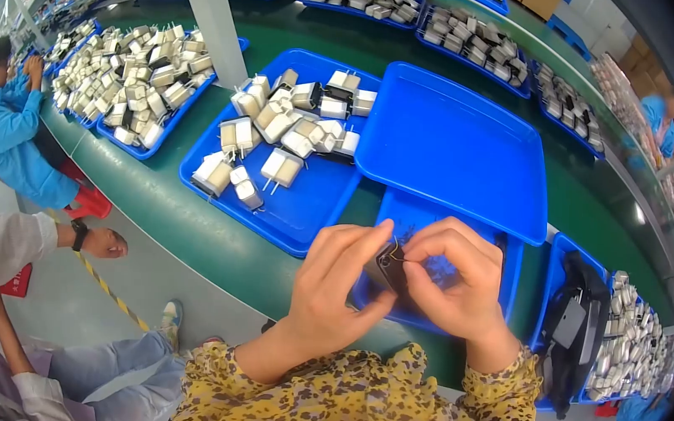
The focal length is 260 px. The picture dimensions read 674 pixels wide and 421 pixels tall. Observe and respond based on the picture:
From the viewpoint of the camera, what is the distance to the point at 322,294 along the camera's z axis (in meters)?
0.176

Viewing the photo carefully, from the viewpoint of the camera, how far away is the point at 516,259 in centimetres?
33.2

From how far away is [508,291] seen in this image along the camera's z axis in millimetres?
319

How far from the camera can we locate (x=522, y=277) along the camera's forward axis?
32.0 cm

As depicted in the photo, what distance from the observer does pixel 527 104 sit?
578 millimetres

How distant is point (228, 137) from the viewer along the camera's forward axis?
0.332 m

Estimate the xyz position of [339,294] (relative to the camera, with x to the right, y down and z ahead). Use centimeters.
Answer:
(0.2, 6.1, 17.9)

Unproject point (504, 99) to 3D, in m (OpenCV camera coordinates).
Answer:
(0.473, -0.305, 0.560)

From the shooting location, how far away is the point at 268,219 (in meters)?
0.348

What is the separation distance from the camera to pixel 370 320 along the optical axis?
0.207m

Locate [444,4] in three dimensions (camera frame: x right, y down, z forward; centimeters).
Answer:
(48.8, -89.8, 78.8)

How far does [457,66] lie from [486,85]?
0.099m

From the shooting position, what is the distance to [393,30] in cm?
62.7

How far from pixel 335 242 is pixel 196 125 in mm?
387
